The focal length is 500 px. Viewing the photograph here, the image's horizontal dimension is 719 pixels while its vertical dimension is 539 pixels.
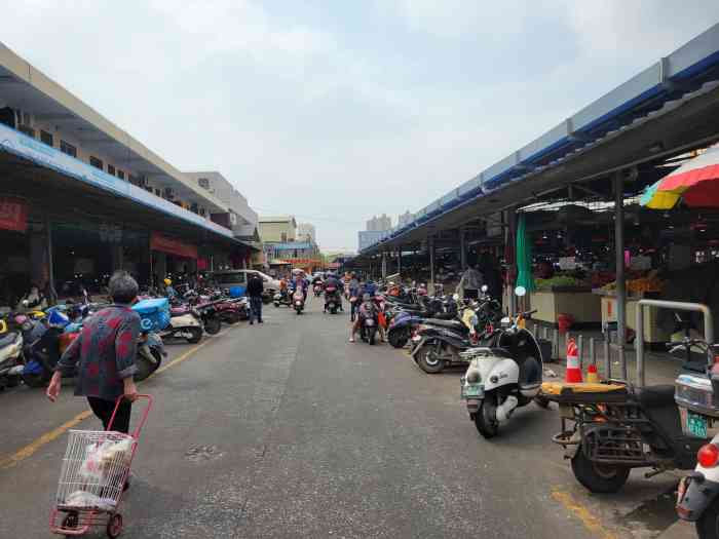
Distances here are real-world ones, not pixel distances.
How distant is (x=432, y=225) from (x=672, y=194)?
45.6 ft

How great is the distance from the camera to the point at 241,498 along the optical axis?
371 centimetres

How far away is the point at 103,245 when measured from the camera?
872 inches

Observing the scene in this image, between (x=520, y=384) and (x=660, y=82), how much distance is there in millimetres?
3502

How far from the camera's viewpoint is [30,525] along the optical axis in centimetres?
335

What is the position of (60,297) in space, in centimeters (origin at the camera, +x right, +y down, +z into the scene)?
(-1103, 102, 1853)

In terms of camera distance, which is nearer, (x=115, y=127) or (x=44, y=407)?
(x=44, y=407)

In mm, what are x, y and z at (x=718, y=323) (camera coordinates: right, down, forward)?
(6230, 945, 8727)

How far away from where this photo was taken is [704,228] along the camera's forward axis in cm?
1288

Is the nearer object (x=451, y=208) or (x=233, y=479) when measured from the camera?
(x=233, y=479)

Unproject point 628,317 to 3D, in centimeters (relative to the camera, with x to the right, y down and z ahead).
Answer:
(525, 94, 983)

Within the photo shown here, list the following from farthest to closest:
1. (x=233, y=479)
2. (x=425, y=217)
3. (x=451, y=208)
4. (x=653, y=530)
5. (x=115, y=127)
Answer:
1. (x=115, y=127)
2. (x=425, y=217)
3. (x=451, y=208)
4. (x=233, y=479)
5. (x=653, y=530)

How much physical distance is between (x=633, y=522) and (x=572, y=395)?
876mm

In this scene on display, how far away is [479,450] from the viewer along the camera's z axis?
4781 millimetres

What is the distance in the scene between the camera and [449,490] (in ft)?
12.6

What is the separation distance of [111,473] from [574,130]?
676cm

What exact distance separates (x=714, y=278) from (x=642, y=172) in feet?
8.01

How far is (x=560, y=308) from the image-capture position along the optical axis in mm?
12148

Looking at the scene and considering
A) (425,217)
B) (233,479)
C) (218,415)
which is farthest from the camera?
(425,217)

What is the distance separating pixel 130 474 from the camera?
13.6ft

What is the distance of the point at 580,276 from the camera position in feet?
42.9

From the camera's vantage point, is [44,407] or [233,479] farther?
[44,407]

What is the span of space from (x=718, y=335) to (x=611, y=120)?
4671mm
